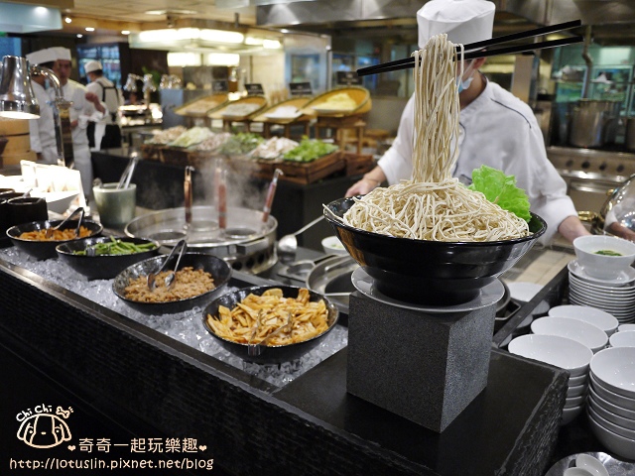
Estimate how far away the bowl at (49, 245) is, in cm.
200.8
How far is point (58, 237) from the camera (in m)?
1.956
